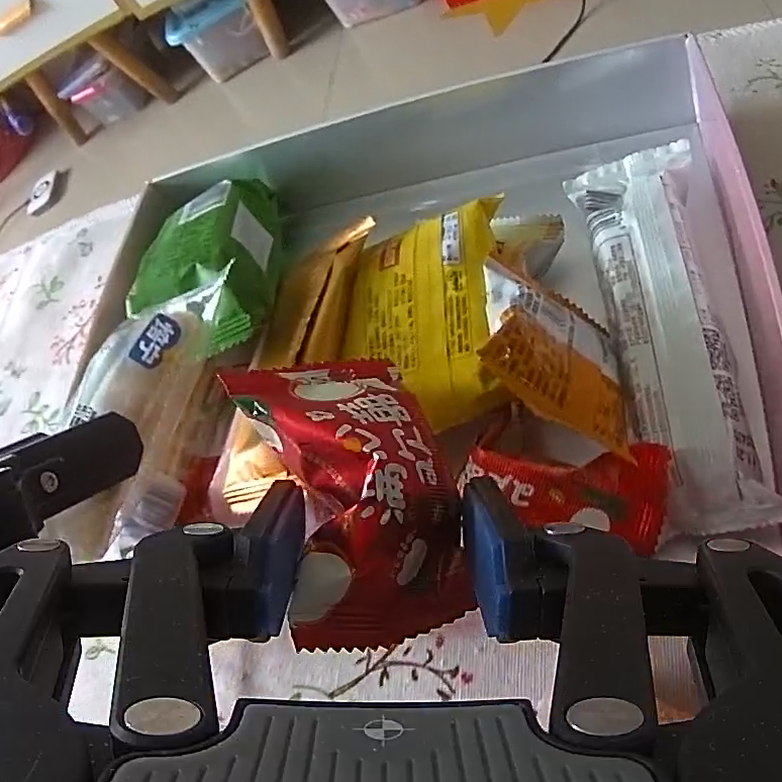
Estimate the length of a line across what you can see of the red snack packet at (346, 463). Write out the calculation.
Actual size ≈ 5.3 cm
Endpoints: (319, 365), (396, 642)
Apparent size = sqrt((396 - 319)^2 + (642 - 365)^2) = 288 px
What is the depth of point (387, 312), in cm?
24.1
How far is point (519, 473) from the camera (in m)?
0.193
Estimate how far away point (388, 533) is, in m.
0.121
